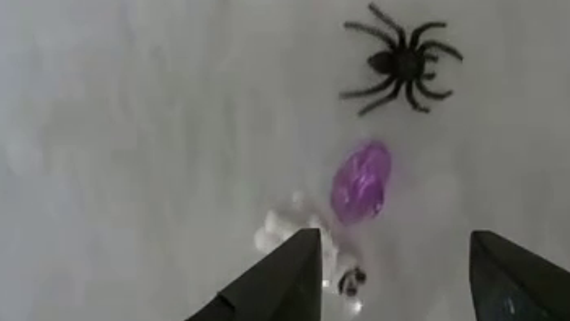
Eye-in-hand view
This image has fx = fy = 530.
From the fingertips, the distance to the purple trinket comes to 43 millimeters.
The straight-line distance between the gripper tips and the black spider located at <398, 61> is 58 millimeters.
